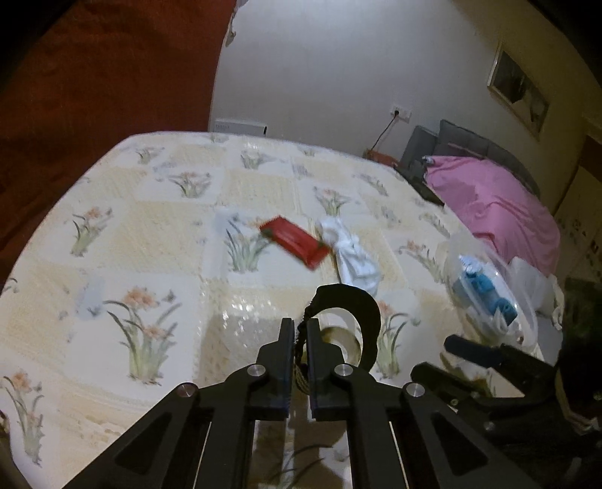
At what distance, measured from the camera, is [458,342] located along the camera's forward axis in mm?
173

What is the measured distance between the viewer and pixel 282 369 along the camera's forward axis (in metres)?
0.083

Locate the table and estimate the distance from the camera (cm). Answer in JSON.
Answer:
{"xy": [150, 233], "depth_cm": 19.5}

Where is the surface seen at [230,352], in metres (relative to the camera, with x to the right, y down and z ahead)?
(-0.050, 0.060, 0.148)

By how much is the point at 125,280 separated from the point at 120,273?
0.011 metres

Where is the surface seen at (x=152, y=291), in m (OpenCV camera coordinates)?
(-0.120, 0.021, 0.158)

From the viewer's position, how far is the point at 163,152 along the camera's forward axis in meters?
0.314

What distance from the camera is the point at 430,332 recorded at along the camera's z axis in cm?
20.7

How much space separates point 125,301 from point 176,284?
47 millimetres

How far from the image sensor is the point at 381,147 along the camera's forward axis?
5.317ft

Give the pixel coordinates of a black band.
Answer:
(362,312)

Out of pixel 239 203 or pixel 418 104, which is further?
pixel 418 104

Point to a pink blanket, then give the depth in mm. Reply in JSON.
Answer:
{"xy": [497, 211], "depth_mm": 853}

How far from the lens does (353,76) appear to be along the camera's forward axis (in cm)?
122.9

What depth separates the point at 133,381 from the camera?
4.27 inches

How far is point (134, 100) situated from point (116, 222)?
2.258 feet

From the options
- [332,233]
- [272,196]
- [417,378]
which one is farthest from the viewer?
[272,196]

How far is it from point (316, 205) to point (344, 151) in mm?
1606

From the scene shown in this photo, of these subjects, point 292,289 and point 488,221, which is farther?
point 488,221

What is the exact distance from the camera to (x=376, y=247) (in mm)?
277
